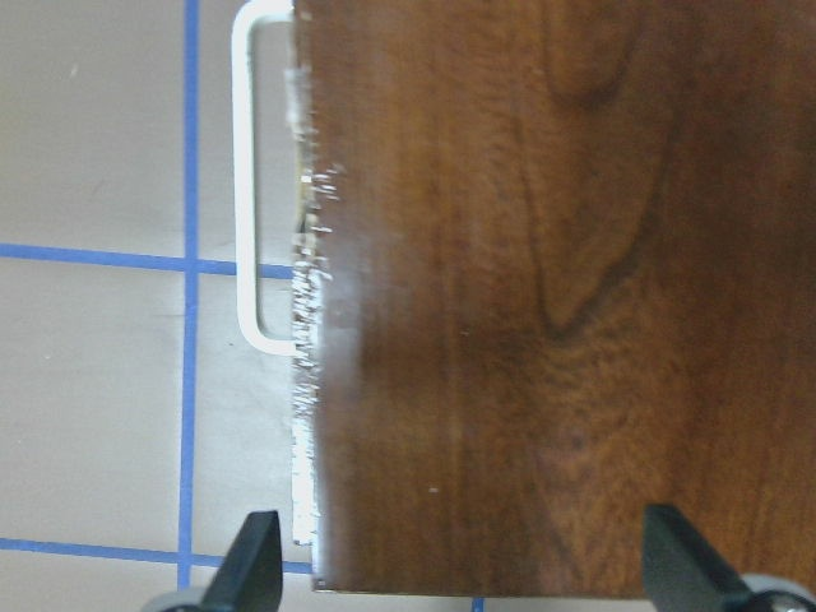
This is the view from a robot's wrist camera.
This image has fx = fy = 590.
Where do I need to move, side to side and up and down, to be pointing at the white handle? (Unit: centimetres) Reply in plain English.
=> It needs 13.6 centimetres to the left and 5.0 centimetres up.
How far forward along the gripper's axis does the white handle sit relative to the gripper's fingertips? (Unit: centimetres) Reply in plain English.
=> 28.7 centimetres in the pointing direction.
